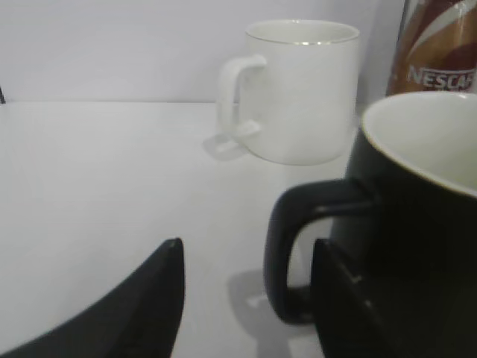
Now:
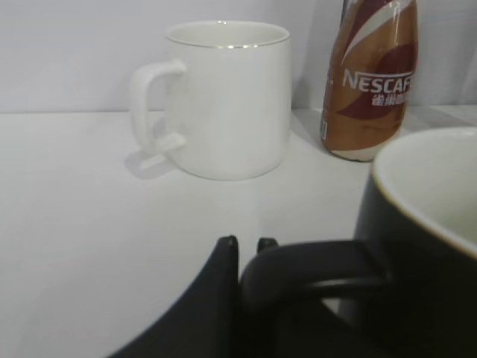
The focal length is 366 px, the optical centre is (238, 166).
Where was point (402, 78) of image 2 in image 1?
[465, 75]
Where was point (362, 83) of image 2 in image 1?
[427, 78]
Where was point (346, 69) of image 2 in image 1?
[411, 65]
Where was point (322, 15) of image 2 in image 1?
[384, 15]
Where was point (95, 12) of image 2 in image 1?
[177, 14]
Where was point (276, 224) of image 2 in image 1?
hidden
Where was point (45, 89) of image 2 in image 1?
[128, 82]
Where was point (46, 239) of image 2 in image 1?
[149, 204]
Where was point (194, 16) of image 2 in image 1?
[263, 17]
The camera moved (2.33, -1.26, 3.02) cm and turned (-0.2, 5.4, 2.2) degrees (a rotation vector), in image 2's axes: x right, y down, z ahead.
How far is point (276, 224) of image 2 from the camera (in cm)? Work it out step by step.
Match in image 1: hidden, so can't triangulate
Depth ≈ 20.5 cm
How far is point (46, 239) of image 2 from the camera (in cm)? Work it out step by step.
Match in image 1: (149, 204)
Lens distortion: small
Corrected for the turn = (149, 204) rotated by (0.2, -5.4, -2.2) degrees = (113, 208)
Parallax in x = 113 − 46 = 67 px
Pixels from centre = 113 − 238 = -125 px
Depth = (focal length × move right − pixels from centre × move ahead) / parallax = (366 × 2.33 − (-125) × 3.02) / 67 = (852.78 − (-377.5)) / 67 = 1230.28 / 67 = 18.4 cm
